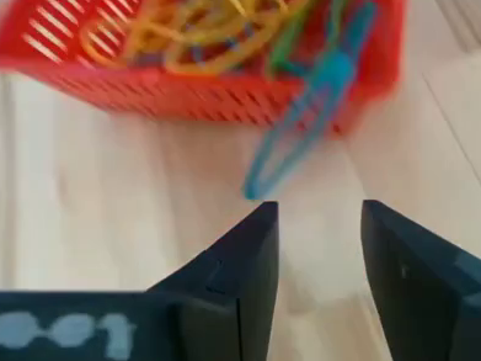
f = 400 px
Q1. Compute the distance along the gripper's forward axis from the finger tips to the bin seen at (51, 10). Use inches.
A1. roughly 3.4 inches

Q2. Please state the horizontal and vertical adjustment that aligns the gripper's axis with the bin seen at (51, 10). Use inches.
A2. left 4.5 inches, up 2.1 inches

